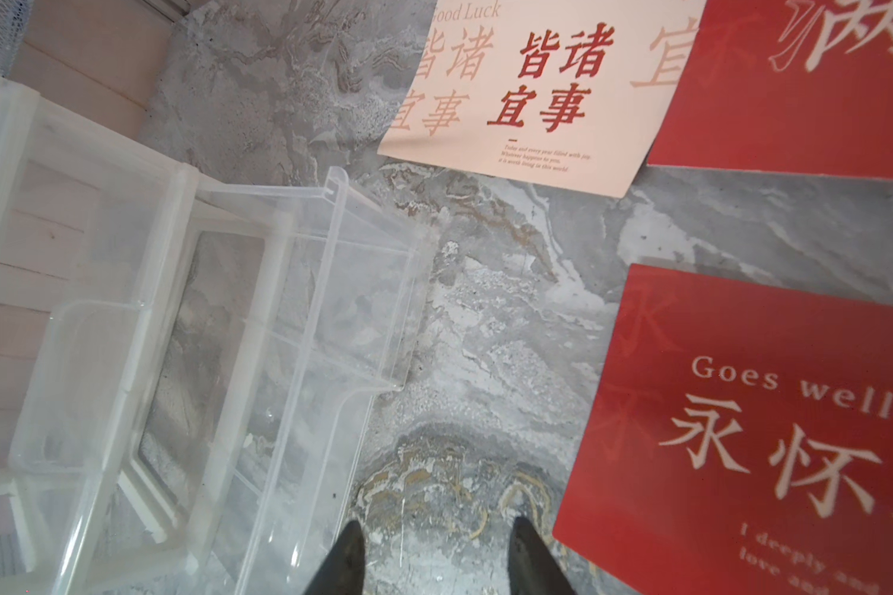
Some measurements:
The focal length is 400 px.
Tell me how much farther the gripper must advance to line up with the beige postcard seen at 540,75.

14 cm ahead.

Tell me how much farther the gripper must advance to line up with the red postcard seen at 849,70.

7 cm ahead.

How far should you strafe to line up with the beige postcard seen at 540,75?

Estimate: 4 cm to the right.

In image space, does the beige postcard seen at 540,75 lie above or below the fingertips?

In the picture, the beige postcard seen at 540,75 is above the fingertips.

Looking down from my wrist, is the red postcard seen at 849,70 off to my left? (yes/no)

No.

